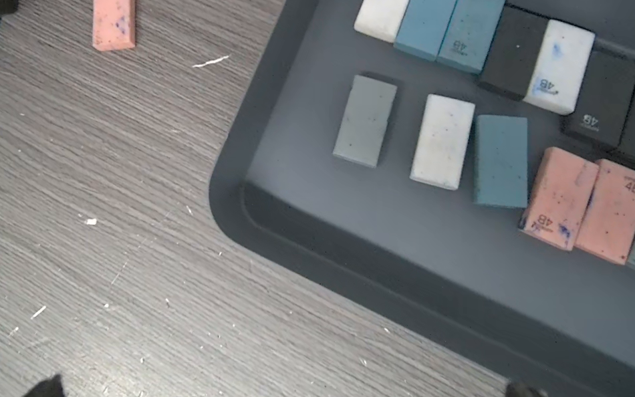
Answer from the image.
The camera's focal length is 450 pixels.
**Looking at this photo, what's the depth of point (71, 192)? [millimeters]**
I'd estimate 274 mm.

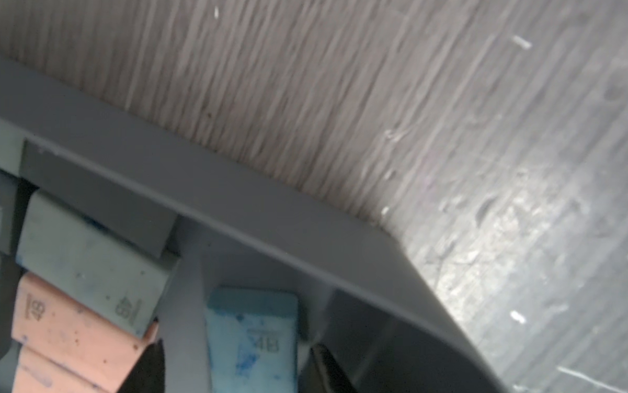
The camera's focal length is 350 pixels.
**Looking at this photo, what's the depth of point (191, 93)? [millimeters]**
I'd estimate 86 mm.

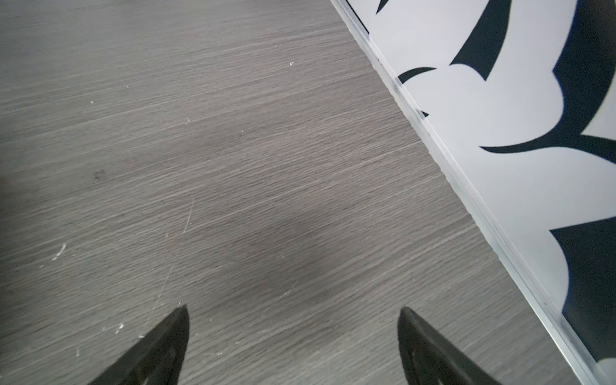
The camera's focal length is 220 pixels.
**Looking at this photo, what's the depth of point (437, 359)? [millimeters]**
I'd estimate 66 mm.

